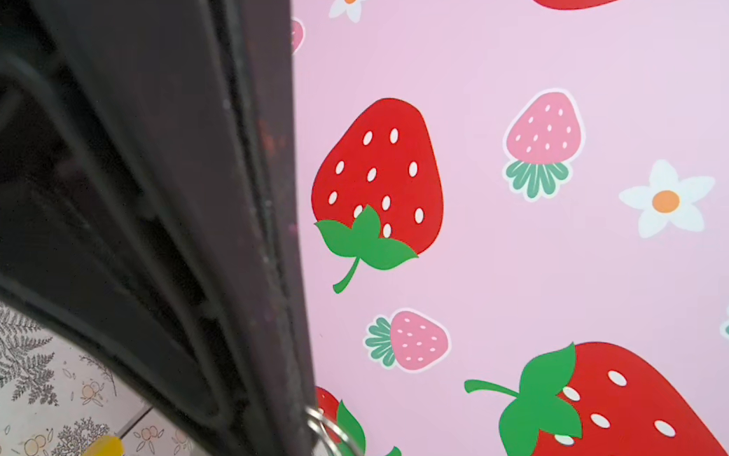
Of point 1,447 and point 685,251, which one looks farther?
point 685,251

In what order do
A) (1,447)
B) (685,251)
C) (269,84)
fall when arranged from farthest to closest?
(685,251) > (1,447) > (269,84)

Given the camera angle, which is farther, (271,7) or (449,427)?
(449,427)

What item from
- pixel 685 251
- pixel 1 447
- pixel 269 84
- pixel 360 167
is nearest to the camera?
pixel 269 84

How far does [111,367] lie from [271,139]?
0.04 meters

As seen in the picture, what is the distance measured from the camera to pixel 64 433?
308 millimetres

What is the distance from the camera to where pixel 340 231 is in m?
0.60

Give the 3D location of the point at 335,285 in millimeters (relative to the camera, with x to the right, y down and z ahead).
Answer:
(-41, 69, 604)

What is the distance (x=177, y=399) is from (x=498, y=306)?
499mm

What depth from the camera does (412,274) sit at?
56.9 cm

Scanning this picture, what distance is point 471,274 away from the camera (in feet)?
1.79

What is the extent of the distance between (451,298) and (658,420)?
0.20 m

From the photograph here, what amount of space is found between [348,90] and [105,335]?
1.859ft

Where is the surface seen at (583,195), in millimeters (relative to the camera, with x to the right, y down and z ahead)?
(201, -27, 511)

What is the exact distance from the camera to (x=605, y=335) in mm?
500

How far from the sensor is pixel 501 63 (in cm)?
54.0

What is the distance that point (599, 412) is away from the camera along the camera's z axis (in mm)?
499

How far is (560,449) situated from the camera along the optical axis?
0.51m

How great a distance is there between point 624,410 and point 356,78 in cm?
42.8

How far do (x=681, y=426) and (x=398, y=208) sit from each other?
318 mm

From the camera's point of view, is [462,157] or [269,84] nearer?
[269,84]

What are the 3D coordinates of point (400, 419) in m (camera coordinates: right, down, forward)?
(0.038, 0.212, 0.568)

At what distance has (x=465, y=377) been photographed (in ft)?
1.79
